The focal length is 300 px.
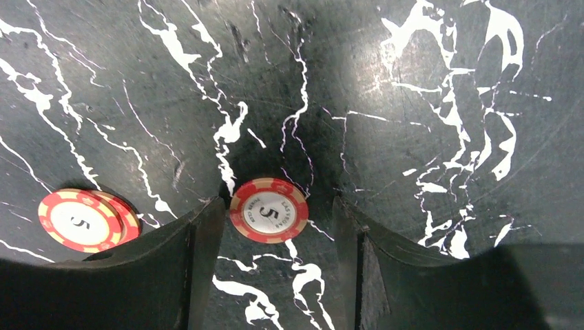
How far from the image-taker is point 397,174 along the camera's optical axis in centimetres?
14.4

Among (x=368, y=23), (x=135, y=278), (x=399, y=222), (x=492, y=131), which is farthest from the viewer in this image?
(x=399, y=222)

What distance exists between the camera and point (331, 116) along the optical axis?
0.129 metres

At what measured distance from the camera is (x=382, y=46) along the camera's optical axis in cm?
11.5

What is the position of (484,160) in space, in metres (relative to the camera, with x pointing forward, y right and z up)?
(0.140, 0.091, 0.004)

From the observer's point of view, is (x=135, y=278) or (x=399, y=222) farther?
(x=399, y=222)

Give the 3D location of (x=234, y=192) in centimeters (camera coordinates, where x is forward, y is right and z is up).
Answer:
(14.8, -2.9, -1.2)

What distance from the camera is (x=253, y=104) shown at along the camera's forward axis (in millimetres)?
126

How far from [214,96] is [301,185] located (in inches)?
2.27

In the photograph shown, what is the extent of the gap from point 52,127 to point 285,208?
0.365 ft

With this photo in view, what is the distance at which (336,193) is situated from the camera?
14.9cm

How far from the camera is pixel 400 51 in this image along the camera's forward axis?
0.382 ft

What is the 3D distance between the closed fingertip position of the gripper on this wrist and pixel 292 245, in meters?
0.032

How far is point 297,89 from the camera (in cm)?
12.3

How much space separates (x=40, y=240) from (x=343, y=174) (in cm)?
17.0

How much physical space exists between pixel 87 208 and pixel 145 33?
0.298 ft

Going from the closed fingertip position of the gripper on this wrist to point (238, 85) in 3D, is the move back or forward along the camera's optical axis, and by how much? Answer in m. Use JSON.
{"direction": "back", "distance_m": 0.027}

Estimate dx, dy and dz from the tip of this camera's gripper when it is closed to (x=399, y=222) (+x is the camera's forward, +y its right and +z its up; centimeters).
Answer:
(0.9, 6.4, -1.1)

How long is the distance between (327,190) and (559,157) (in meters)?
0.110

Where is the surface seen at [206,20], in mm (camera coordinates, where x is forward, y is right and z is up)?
(111, -32, 55)

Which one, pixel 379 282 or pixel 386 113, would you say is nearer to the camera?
pixel 379 282

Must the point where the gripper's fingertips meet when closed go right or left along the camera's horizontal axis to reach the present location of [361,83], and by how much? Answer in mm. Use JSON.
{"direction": "right", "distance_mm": 36}

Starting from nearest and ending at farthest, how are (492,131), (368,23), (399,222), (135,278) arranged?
1. (135,278)
2. (368,23)
3. (492,131)
4. (399,222)

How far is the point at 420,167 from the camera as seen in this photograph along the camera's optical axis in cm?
14.2

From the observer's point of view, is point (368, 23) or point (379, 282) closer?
point (379, 282)

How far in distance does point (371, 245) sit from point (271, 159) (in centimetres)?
7.0

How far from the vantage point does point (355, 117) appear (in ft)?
0.425
